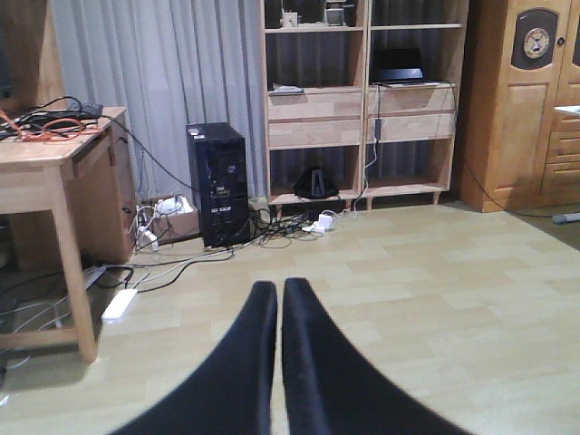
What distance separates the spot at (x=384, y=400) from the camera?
0.07m
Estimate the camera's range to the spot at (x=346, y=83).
2.89m
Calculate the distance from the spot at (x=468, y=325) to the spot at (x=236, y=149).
1.29m
